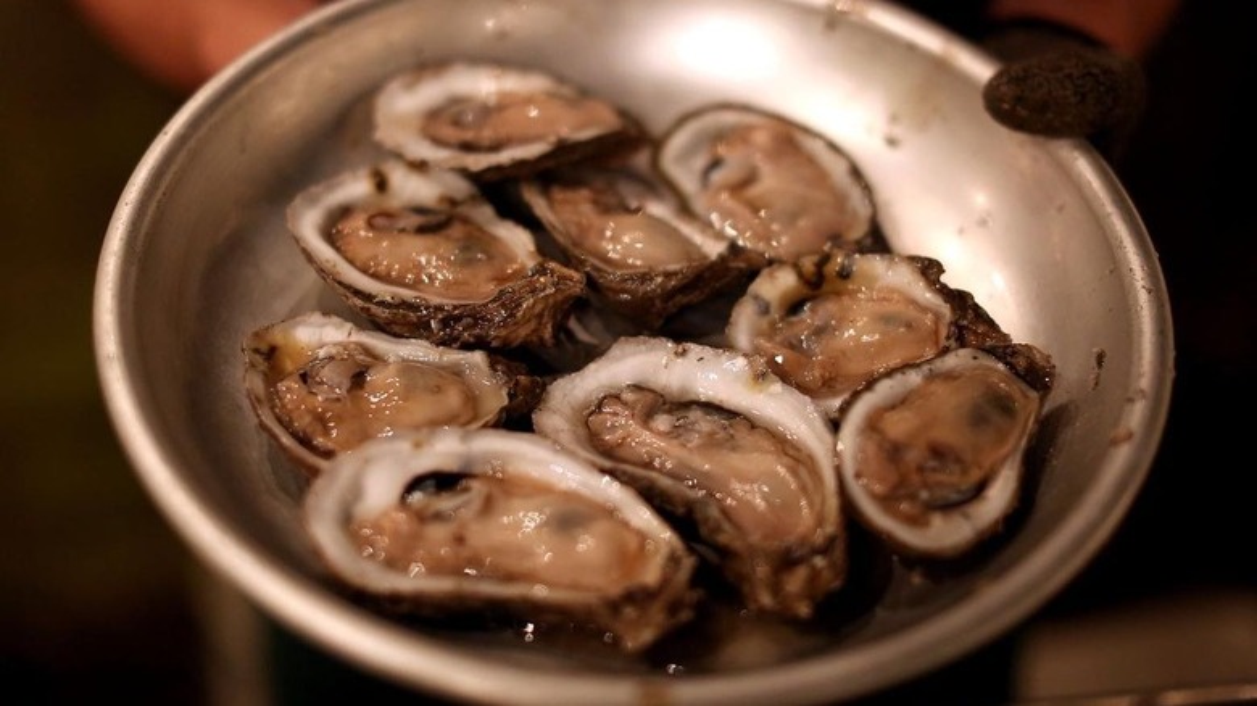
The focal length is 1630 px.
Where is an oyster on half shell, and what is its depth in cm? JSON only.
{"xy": [500, 535], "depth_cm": 37.9}
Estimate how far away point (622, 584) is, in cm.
36.4
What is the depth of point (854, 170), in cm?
47.2
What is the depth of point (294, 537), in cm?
37.7
